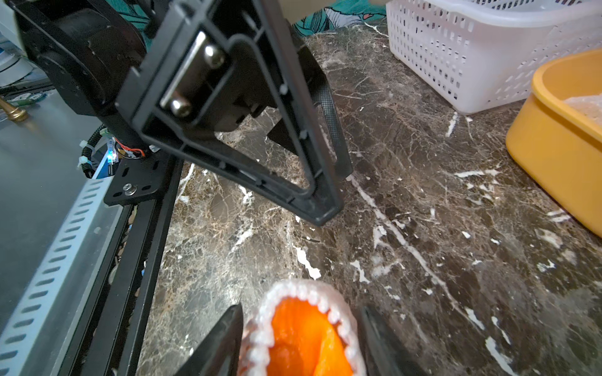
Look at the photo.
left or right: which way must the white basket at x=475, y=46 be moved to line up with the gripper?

left

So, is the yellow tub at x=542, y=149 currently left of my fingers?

nope

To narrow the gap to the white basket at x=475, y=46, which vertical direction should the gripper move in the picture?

up

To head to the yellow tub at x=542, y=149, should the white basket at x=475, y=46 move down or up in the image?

down

